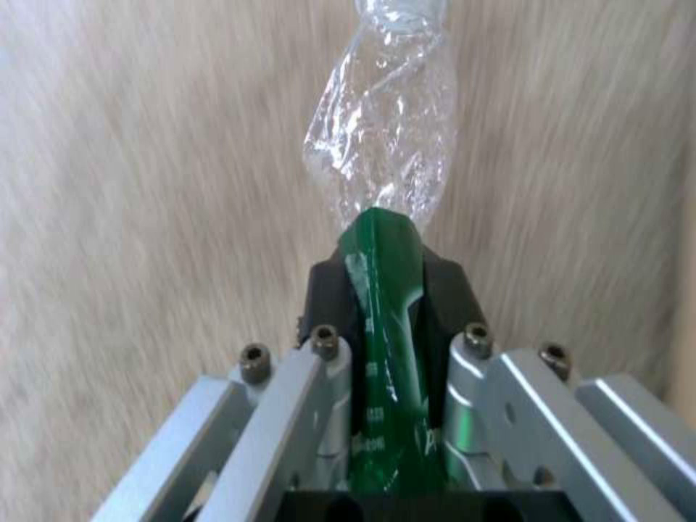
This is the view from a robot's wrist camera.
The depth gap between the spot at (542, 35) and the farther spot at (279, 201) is 4.7 cm.
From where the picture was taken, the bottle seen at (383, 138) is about 12.0 cm away.
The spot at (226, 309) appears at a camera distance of 18.6 cm.
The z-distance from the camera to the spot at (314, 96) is 18.1 cm.
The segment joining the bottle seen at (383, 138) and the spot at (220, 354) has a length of 12.2 cm.
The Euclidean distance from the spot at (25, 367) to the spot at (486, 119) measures 35.0 cm.
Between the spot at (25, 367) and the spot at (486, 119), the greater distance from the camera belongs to the spot at (25, 367).
